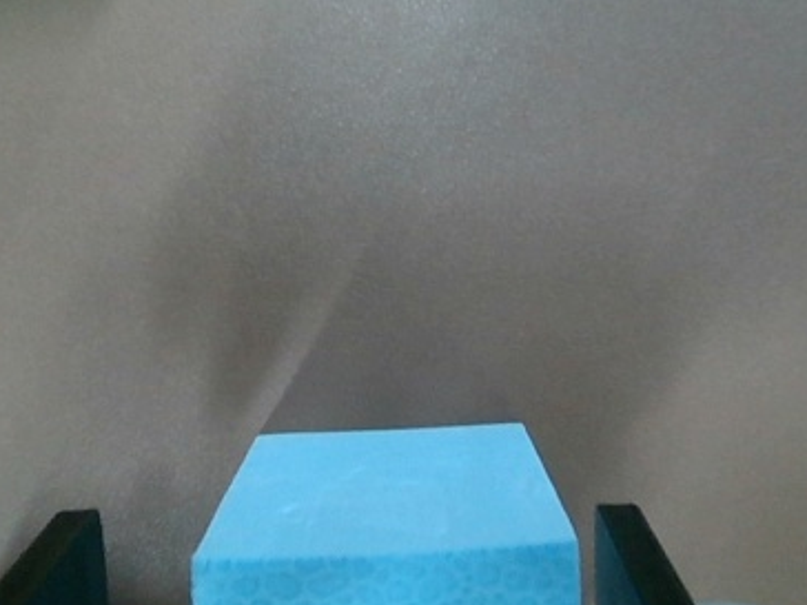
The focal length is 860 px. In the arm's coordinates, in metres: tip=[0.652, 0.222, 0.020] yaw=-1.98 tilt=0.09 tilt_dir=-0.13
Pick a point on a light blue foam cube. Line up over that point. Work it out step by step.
Light blue foam cube: pixel (389, 572)
Where the gripper would land: (350, 524)
Gap right in the image ≈ 0.009 m
Gap up in the image ≈ 0.006 m, after correcting for the viewing angle (in raw pixels, the point is below the landing spot)
Image right, in the arm's axes = (cos(yaw), sin(yaw)) = (cos(-1.98), sin(-1.98)) = (-0.398, -0.917)
Image up, in the arm's axes = (-sin(yaw), cos(yaw)) = (0.917, -0.398)
Move = gap right × image right + gap up × image up = 0.009 × (-0.398, -0.917) + 0.006 × (0.917, -0.398) = (0.002, -0.011) m
Target = tip + move = (0.652, 0.222) + (0.002, -0.011) = (0.654, 0.211) m
Distance to move = √(0.002² + (-0.011)²) = 0.011 m
Lined up to begin with (within 0.02 m)? 0.011 < 0.02, so yes
